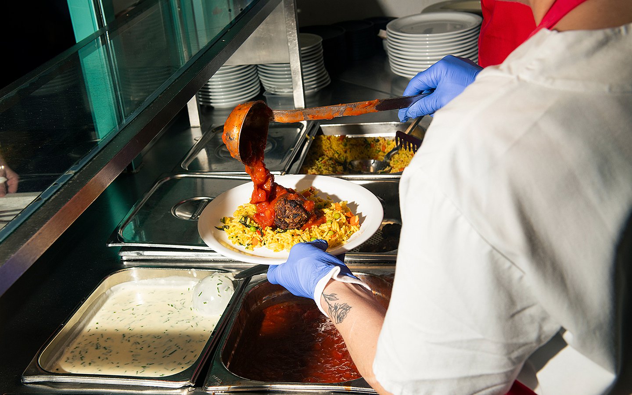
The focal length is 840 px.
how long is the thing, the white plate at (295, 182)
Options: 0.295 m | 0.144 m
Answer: 0.295 m
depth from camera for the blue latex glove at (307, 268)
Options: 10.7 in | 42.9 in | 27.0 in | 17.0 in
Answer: 42.9 in
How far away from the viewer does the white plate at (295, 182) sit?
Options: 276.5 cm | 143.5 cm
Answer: 143.5 cm
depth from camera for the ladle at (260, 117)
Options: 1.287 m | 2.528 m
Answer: 1.287 m
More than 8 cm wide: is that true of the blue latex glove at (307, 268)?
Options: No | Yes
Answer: Yes
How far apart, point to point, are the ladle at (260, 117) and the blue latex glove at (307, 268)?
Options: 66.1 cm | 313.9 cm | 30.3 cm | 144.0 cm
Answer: 30.3 cm
